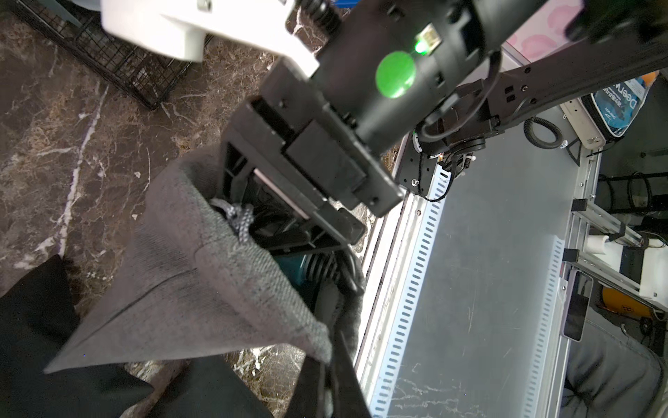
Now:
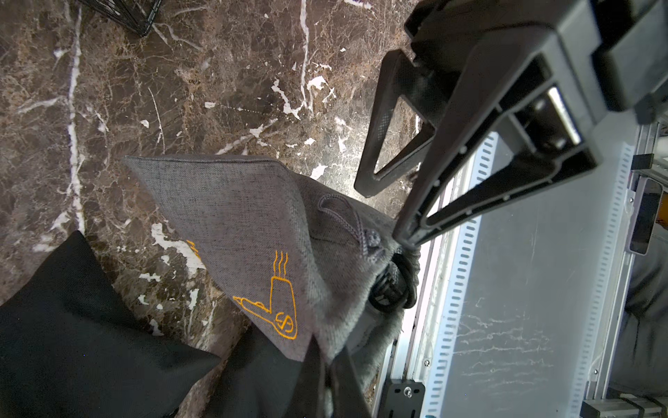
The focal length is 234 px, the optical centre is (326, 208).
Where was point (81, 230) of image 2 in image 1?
[61, 254]
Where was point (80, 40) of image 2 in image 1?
[102, 108]
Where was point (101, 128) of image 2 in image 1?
[100, 173]
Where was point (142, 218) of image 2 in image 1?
[116, 251]
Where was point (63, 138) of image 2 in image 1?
[67, 178]
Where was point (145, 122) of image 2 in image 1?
[137, 173]
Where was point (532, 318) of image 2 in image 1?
[468, 391]
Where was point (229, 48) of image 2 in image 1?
[218, 125]
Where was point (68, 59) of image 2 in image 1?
[88, 120]
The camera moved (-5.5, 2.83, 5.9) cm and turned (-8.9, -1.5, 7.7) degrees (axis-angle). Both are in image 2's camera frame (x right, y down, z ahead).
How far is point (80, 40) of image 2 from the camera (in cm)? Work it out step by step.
Same point in image 1: (102, 108)
Lens distortion: small, but non-square pixels can throw off triangulation
Depth by eye ≈ 23.2 cm
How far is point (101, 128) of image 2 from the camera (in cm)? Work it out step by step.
Same point in image 1: (100, 173)
Lens distortion: small
Corrected for the turn = (100, 173) rotated by (8.9, 1.5, -7.7) degrees = (101, 167)
Disparity in y = 167 - 128 = 39 px
Pixels from centre = 167 - 208 = -41 px
Depth = (focal length · move down - pixels from centre · move ahead) / disparity = (234 · 2.83 - (-41) · 5.9) / 39 = (662.22 - (-241.9)) / 39 = 904.12 / 39 = 23.2 cm
